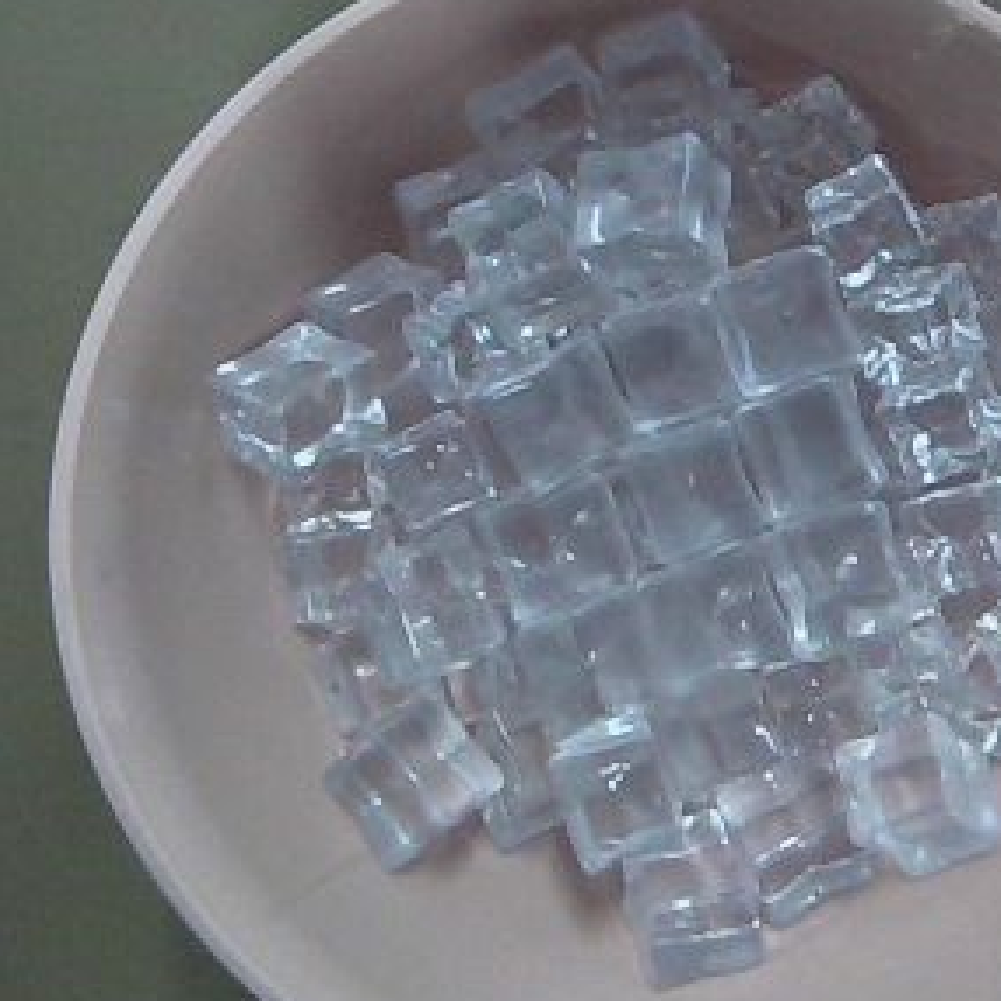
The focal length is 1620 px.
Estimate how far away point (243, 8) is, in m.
0.37
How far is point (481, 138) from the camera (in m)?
0.32
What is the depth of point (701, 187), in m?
0.30
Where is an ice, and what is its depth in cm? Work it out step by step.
Location: (418, 775)
Endpoints: (357, 825), (466, 732)
Size in pixels = sqrt((466 - 357)**2 + (825 - 732)**2) = 143 px
Real size ~ 2.7 cm
Depth = focal length * real size / size in pixels = 1620 * 2.7 / 143 = 30.6 cm
